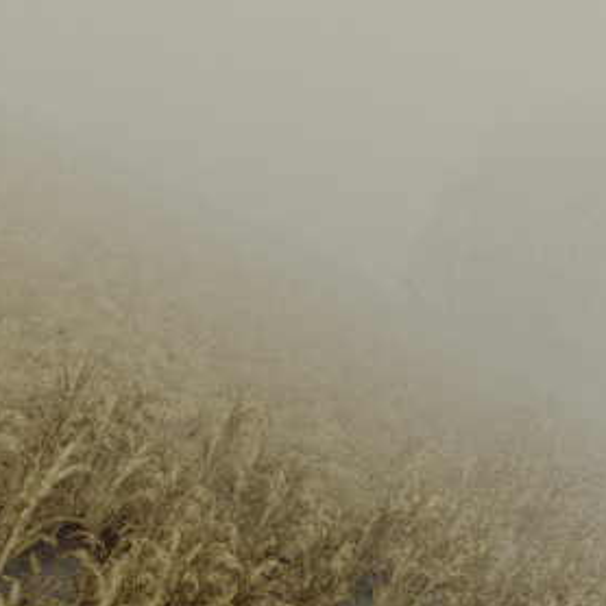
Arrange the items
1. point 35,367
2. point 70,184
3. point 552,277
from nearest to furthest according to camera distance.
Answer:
point 35,367 < point 70,184 < point 552,277

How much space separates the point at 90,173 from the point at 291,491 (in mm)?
33849

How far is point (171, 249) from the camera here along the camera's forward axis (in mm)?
28602

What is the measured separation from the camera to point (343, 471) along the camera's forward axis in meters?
13.5

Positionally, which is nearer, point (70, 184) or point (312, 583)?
point (312, 583)

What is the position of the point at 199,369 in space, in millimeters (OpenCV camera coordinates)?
(-2373, 1515, 15443)

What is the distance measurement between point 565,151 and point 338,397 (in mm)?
28174

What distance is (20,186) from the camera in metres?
25.4

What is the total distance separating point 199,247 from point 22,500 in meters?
28.2

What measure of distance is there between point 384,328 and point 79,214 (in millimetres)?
20283

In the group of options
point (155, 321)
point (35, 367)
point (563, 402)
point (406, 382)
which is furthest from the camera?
point (563, 402)

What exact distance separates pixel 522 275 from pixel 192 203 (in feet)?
76.9

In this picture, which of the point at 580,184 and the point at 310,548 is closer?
the point at 310,548

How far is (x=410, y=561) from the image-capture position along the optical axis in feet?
32.7

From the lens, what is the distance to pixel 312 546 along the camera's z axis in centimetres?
861

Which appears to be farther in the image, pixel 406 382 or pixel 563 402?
pixel 563 402
